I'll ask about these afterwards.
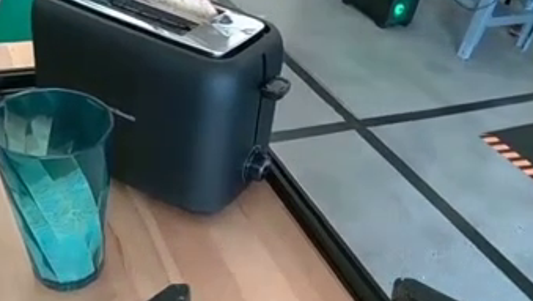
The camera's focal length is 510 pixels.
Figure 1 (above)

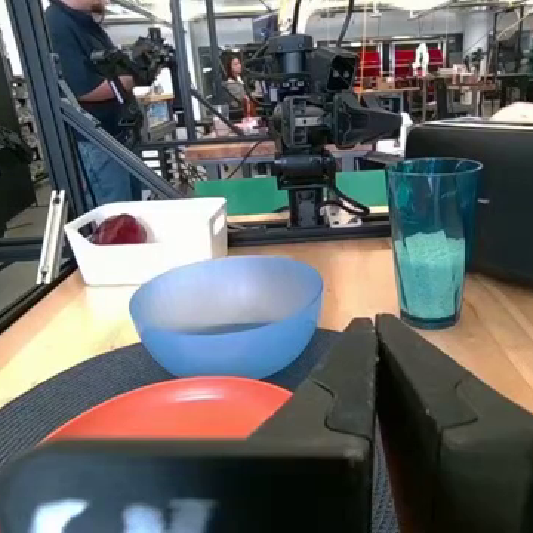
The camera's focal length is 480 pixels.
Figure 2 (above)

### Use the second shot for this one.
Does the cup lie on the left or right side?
right

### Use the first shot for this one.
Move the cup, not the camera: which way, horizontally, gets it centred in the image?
right

